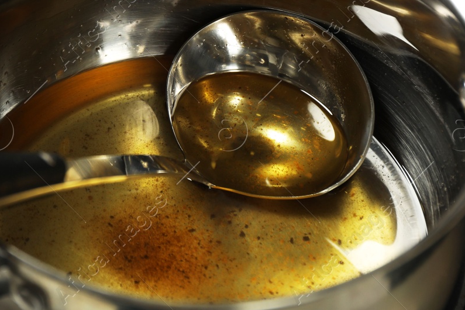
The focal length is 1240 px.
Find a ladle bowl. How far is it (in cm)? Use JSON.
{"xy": [281, 62], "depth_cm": 57.2}
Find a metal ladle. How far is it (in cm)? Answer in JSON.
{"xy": [207, 141], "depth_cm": 54.5}
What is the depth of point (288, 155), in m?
0.543
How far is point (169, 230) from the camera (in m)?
0.510
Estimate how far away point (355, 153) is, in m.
0.537
